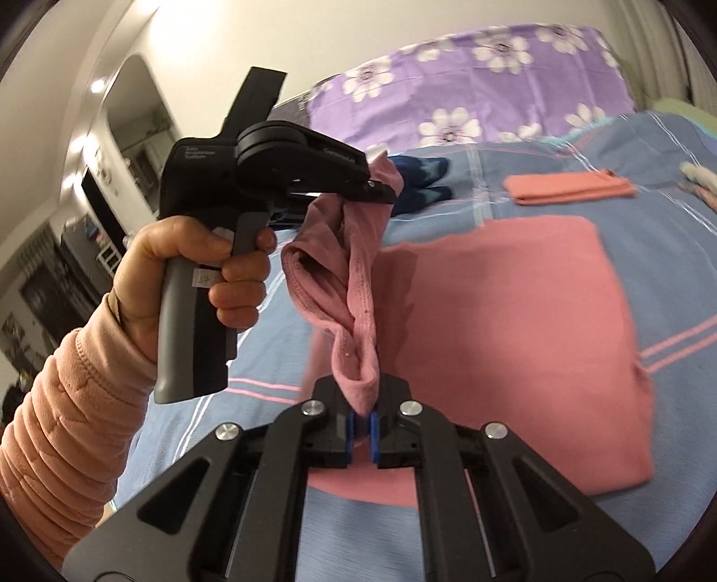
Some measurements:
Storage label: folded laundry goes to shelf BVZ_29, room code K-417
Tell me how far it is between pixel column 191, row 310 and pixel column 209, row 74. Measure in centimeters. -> 179.0cm
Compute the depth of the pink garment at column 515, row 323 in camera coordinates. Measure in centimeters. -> 18.7cm
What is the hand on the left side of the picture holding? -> A black and grey handheld gripper
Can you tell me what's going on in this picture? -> A person uses a handheld gripper to lift part of a pink cloth item lying on a blue-covered bed, while another pair of dark jaws in the foreground reaches toward the same cloth.
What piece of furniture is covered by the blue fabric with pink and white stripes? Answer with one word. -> Bed
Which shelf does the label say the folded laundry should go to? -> Shelf BVZ_29
